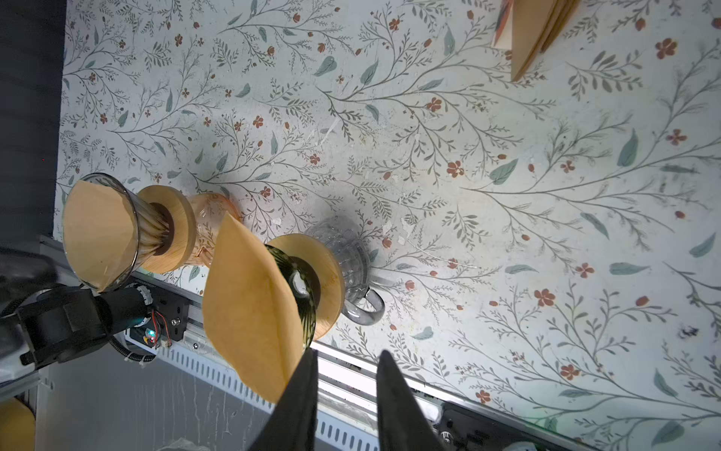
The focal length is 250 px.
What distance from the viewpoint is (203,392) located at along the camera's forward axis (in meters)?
0.421

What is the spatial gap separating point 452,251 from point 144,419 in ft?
2.004

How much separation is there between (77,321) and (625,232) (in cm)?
65.2

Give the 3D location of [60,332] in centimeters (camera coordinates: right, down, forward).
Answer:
(-36.1, 13.3, 31.7)

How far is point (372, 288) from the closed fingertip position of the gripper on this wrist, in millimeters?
244

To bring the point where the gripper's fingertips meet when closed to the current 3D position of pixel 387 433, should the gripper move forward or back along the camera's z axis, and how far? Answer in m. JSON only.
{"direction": "back", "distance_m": 0.023}

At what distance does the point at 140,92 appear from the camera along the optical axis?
0.434 m

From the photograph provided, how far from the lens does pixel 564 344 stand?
0.273 m

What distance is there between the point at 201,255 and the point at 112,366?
389 millimetres

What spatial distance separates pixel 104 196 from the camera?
0.790 ft

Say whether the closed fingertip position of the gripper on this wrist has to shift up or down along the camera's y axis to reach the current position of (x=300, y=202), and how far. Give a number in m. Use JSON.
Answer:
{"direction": "up", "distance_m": 0.074}

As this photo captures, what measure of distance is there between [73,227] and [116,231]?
6.5cm

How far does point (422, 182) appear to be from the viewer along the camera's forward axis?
0.309 metres

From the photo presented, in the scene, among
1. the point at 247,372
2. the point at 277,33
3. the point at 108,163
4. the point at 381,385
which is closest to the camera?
the point at 381,385

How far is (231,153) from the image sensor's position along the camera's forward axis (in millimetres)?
387

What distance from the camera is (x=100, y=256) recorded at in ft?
0.803

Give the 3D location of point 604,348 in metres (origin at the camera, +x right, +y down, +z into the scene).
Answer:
(0.267, 0.125, 0.263)

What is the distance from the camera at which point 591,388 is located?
0.878 feet

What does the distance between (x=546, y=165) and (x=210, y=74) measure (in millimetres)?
468

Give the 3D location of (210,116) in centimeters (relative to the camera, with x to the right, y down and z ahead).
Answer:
(-21.4, -15.0, 39.4)

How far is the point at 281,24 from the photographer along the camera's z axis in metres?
0.352

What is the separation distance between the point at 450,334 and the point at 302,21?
0.427 meters

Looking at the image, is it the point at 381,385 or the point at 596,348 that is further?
the point at 596,348

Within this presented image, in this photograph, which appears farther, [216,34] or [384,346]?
[216,34]

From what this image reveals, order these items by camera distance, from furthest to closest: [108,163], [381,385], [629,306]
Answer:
[108,163] > [629,306] > [381,385]

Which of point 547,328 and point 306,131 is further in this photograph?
point 306,131

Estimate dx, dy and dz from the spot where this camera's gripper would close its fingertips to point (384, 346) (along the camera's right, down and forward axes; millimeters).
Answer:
(49, 105, 237)
